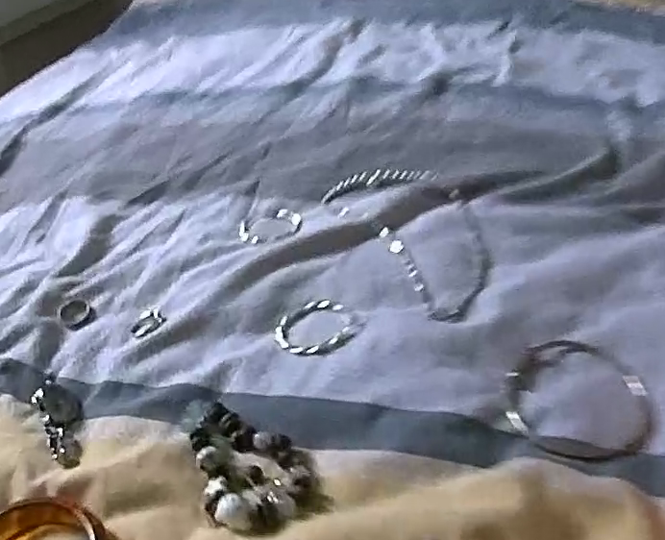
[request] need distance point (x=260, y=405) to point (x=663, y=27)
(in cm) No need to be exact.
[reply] It's about 99 cm.
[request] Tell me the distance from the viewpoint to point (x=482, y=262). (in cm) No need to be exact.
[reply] About 33 cm from the camera.
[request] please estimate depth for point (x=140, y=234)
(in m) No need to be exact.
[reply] Close to 0.40 m.
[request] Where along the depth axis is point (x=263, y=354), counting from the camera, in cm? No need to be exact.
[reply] I'd say 29 cm.
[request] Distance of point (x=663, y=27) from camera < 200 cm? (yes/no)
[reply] Yes
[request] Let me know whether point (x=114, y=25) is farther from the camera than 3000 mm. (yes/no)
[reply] No
